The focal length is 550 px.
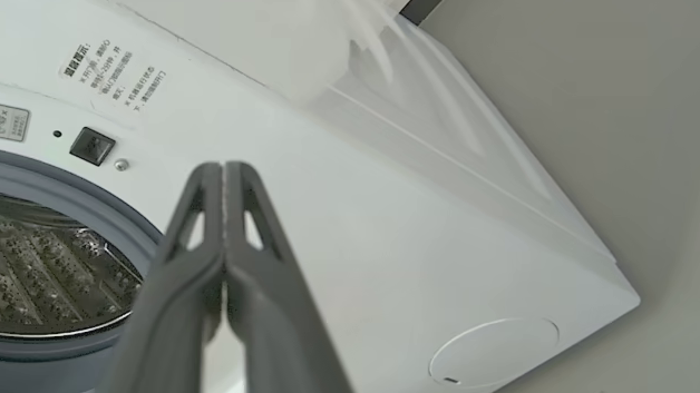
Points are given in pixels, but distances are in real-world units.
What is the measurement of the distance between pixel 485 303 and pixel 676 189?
0.745 ft

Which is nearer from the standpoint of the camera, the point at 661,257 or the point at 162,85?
the point at 162,85

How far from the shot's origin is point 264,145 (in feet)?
1.072

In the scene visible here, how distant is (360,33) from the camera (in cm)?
58.3

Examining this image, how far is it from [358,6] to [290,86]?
0.409m

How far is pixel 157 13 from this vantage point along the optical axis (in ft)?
0.897

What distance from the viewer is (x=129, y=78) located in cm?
27.7

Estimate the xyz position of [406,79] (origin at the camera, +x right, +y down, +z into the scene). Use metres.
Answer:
(0.054, -0.117, 0.567)

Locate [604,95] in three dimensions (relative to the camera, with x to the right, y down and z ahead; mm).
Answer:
(275, -115, 678)

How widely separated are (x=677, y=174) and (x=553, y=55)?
0.771ft

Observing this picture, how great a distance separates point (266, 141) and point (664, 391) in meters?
0.404

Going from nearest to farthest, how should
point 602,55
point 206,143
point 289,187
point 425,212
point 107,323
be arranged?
point 206,143 < point 289,187 < point 425,212 < point 107,323 < point 602,55

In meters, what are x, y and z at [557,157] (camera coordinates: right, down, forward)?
(0.230, -0.047, 0.695)

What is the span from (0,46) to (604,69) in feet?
2.105

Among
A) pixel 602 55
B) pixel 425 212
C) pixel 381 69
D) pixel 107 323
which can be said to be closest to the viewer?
pixel 425 212

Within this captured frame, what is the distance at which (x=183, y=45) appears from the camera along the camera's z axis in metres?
0.274

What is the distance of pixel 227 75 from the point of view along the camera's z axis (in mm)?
291

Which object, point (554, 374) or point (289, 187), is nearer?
point (289, 187)

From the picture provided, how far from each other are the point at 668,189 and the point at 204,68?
1.572 feet

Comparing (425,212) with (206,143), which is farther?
(425,212)

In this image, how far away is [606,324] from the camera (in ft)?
1.897

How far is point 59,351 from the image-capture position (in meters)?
0.567

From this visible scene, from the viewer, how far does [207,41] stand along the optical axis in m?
0.294
